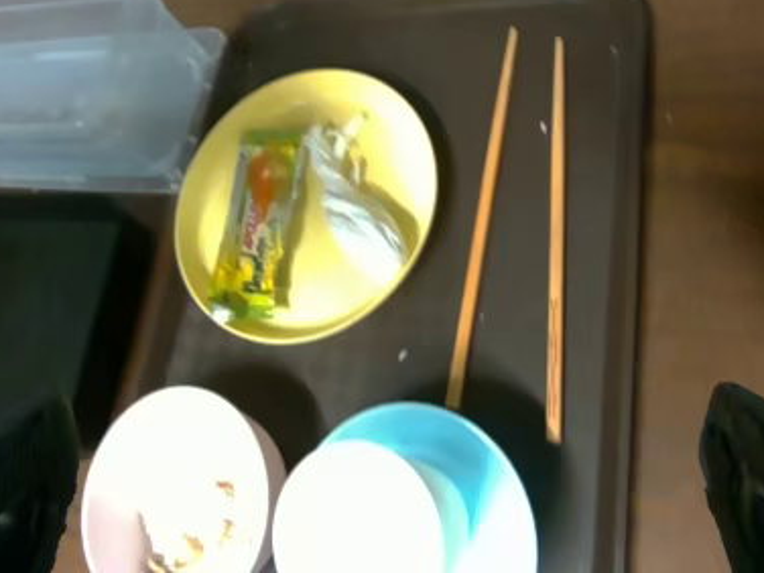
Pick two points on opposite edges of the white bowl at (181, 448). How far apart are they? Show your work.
Real size ≈ 8.6 cm
Opposite edges: (183, 387), (183, 533)
Apparent size = 533 - 387 = 146 px
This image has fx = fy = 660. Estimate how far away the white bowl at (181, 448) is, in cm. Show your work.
Depth = focal length × real size / apparent size = 660 × 8.6 / 146 = 38.9 cm
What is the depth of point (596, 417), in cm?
33.2
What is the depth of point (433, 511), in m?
0.26
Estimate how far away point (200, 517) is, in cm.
37.5
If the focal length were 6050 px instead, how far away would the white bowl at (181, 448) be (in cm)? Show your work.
Depth = focal length × real size / apparent size = 6050 × 8.6 / 146 = 356.4 cm
